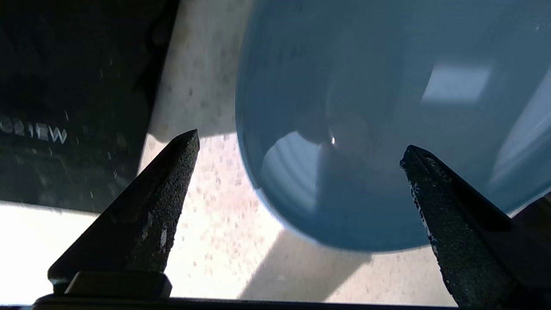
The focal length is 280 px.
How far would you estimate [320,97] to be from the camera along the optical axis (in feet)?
0.45

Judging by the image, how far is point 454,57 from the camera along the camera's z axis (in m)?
0.14

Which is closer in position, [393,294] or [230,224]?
[230,224]

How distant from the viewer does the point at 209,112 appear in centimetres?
12.2

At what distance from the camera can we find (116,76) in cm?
10.4

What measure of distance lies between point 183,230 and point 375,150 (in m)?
0.12

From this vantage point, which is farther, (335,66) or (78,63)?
(335,66)

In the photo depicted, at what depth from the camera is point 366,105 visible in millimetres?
148

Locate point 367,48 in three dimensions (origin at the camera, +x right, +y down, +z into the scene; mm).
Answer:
(44, -51, 130)

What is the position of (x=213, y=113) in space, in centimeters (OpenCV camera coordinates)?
(-2.7, -1.9, 12.3)

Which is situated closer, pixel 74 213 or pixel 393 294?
pixel 74 213

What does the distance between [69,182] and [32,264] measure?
0.07m

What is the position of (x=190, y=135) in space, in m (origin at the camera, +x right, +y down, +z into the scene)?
(-0.035, -0.009, 0.116)

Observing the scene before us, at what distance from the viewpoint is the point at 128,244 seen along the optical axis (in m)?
0.07

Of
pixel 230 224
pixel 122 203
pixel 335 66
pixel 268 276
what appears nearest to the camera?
pixel 122 203

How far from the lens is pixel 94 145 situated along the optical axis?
4.59 inches

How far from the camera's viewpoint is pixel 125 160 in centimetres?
12.4

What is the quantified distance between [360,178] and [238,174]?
0.07m

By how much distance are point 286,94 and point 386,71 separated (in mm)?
54

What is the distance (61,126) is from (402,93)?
159mm

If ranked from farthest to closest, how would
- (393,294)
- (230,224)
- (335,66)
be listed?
(393,294)
(230,224)
(335,66)

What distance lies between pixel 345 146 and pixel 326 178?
0.02 meters

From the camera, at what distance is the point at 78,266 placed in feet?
0.20
